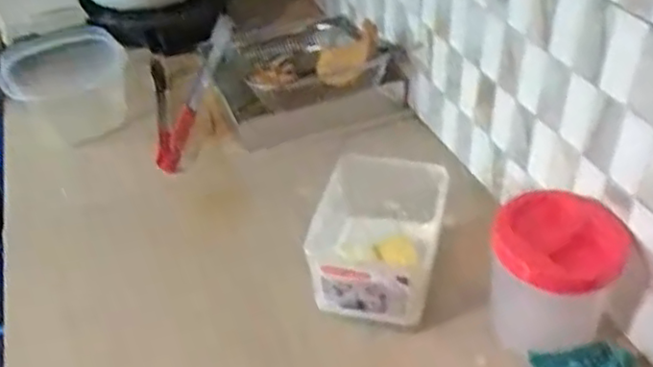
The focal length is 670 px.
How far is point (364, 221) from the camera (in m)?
0.673
